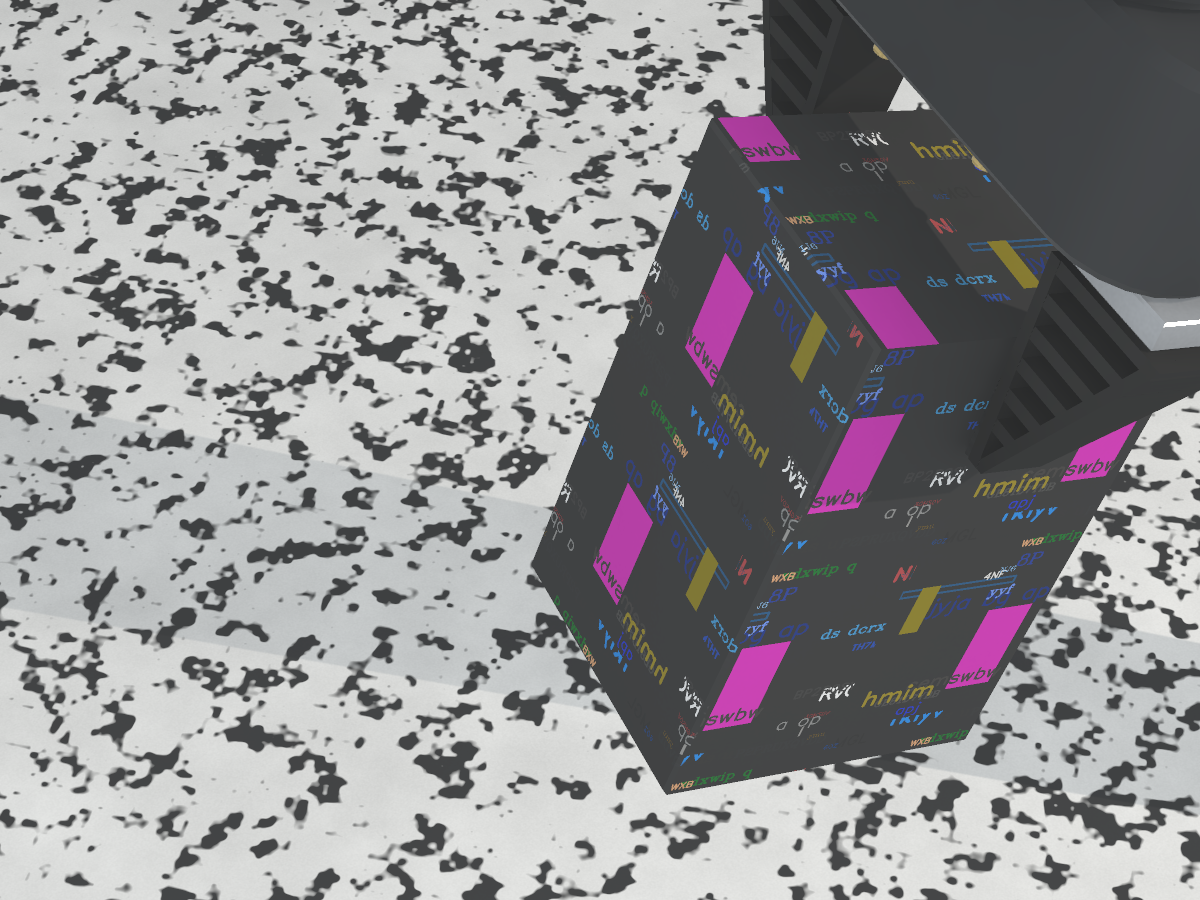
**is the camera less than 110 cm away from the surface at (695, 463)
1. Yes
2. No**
1.

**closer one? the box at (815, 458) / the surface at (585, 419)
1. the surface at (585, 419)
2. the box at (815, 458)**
2.

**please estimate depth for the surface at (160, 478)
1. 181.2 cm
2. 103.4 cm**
2.

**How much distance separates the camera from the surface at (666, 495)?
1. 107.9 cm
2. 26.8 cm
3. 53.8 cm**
3.

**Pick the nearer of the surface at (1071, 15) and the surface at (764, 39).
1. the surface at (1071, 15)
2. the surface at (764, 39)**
1.

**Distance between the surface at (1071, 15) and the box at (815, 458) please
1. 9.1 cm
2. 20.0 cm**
1.

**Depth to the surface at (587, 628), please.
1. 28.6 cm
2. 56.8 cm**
2.

